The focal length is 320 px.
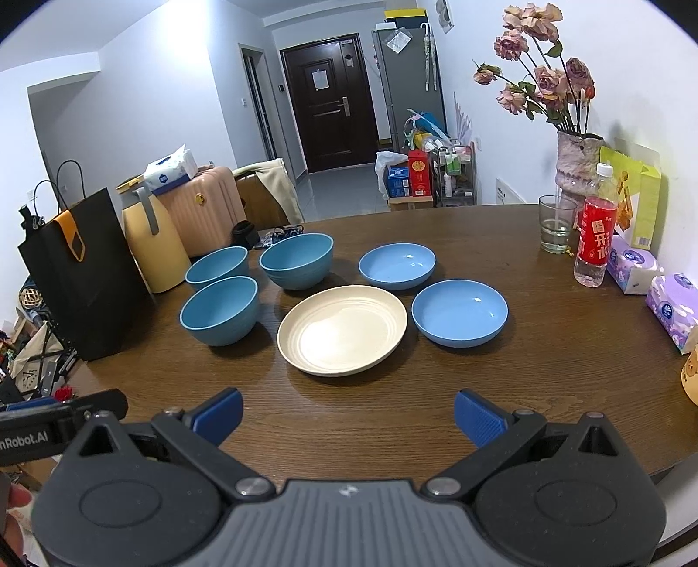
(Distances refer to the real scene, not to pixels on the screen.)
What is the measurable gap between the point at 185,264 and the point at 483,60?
5.664 ft

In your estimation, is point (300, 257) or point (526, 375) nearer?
point (526, 375)

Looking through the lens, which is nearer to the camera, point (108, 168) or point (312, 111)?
point (108, 168)

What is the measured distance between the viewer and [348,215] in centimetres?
309.5

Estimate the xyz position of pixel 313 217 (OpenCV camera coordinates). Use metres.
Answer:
(-0.372, -1.022, 3.218)

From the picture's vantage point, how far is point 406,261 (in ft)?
2.065

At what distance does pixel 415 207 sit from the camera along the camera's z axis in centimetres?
208.9

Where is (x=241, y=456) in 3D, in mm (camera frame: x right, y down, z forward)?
(-134, 173, 359)

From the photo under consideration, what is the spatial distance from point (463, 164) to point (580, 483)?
7.478ft

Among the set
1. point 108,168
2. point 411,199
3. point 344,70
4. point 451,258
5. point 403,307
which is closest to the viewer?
point 403,307

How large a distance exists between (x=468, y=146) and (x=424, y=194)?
48.1 centimetres

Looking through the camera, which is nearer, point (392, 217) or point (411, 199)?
point (392, 217)

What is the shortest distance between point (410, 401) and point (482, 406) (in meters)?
0.288

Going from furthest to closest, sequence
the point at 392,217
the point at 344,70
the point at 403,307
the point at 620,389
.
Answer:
1. the point at 344,70
2. the point at 392,217
3. the point at 403,307
4. the point at 620,389

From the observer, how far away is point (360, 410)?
389mm

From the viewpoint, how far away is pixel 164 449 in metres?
0.074

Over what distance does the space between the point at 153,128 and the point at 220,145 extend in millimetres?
810

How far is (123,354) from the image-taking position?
1.901 ft

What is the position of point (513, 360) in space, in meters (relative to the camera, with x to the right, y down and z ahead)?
(0.223, 0.059, 0.398)

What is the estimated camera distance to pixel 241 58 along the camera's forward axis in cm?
263.8

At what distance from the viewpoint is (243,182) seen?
3.290 feet

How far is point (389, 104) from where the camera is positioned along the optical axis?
2663 millimetres

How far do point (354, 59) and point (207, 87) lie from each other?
2626mm
